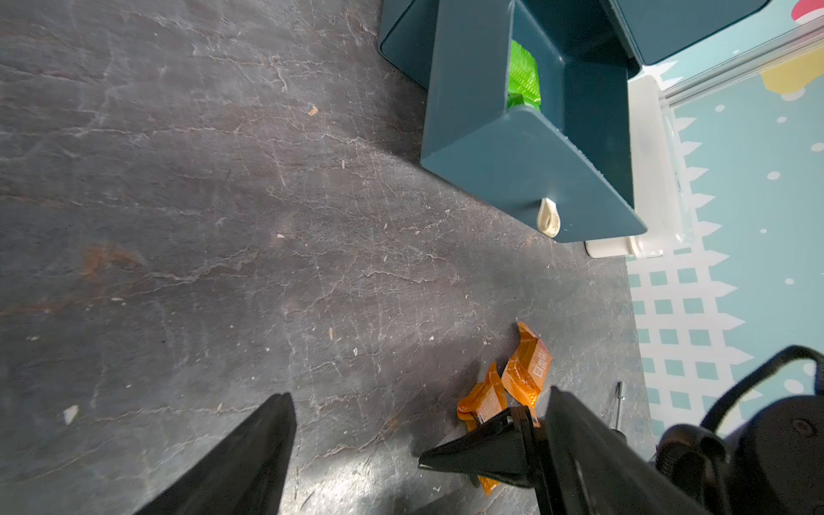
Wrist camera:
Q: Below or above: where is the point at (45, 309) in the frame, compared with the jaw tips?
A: above
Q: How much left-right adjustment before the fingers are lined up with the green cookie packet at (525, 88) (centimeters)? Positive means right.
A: 8.5
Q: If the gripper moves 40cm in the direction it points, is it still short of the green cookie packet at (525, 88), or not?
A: no
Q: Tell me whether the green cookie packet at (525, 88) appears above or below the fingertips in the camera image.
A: above
